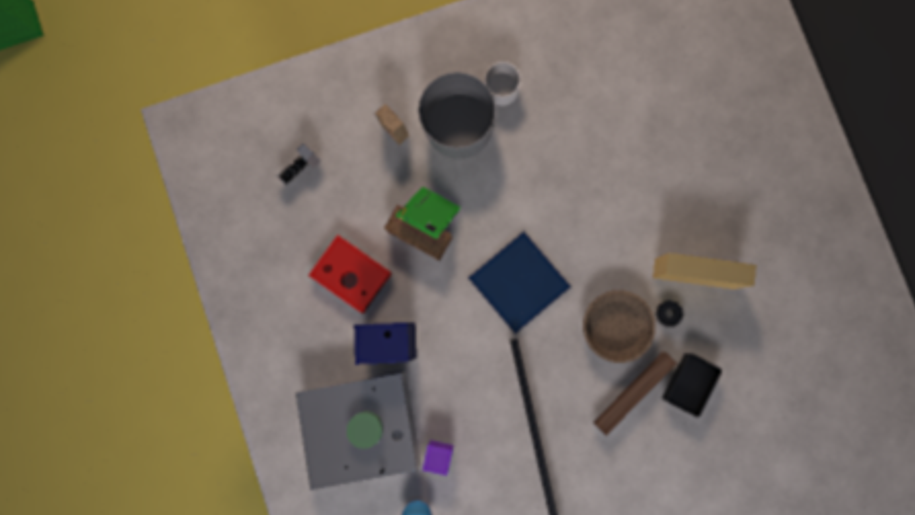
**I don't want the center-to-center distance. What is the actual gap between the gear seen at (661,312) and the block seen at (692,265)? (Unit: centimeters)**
3

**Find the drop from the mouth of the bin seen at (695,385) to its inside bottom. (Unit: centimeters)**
2

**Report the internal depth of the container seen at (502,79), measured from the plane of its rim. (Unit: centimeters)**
3

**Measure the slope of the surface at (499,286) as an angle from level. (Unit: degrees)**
0

